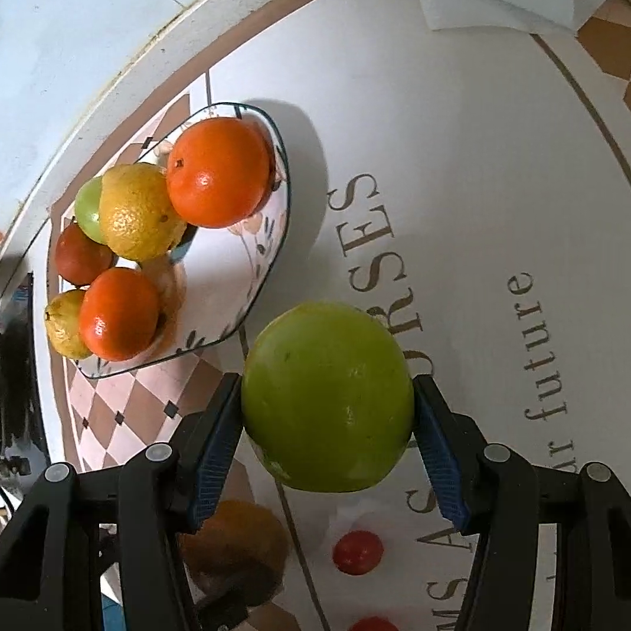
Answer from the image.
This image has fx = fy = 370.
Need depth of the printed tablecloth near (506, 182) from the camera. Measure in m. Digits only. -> 0.152
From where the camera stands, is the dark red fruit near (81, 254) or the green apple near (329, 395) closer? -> green apple
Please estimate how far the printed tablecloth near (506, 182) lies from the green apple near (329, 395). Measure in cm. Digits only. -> 13.0
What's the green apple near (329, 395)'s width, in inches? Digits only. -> 1.9
